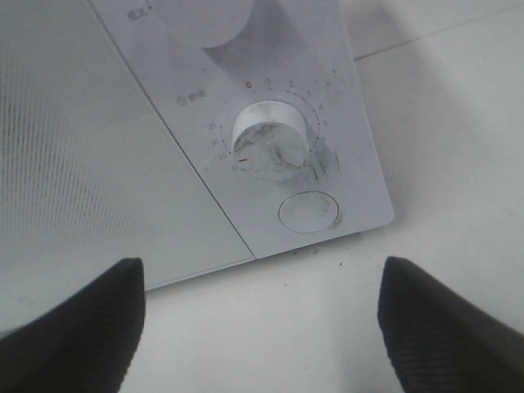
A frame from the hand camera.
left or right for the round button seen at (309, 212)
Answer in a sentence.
In this image, the round button seen at (309, 212) sits on the gripper's right.
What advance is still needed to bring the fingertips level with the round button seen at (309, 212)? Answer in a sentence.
Along the tool axis, the round button seen at (309, 212) sits beyond the tool tip by 11.9 cm.
